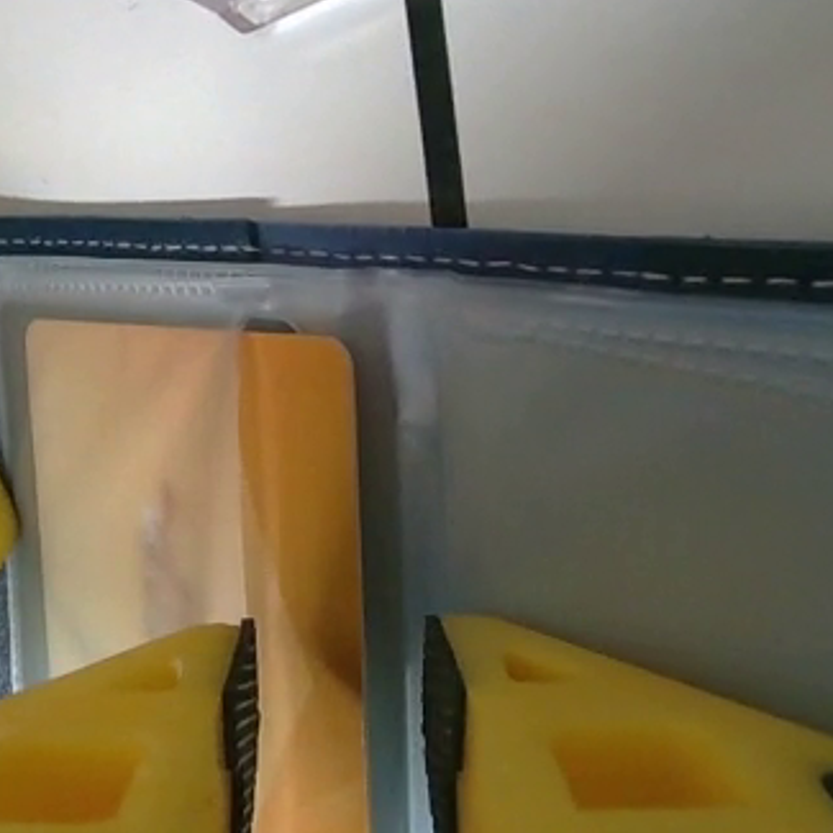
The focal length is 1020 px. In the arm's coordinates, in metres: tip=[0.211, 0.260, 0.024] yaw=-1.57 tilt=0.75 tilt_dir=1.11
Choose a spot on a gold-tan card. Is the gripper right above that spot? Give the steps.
Gold-tan card: pixel (173, 493)
Going straight down, the gripper lands at: (359, 662)
Offset right in the picture ~ -0.030 m
Offset up in the picture ~ 0.009 m
Picture right, in the arm's axes = (cos(yaw), sin(yaw)) = (cos(-1.57), sin(-1.57)) = (0.001, -1.000)
Picture up, in the arm's axes = (-sin(yaw), cos(yaw)) = (1.000, 0.001)
Move = offset right * picture right + offset up * picture up = -0.030 * (0.001, -1.000) + 0.009 * (1.000, 0.001) = (0.009, 0.030) m
Target = tip + move = (0.211, 0.260) + (0.009, 0.030) = (0.220, 0.290) m
Length of the move = sqrt(0.009**2 + 0.030**2) = 0.031 m
Lined up (within 0.02 m)? 0.031 >= 0.02, so no
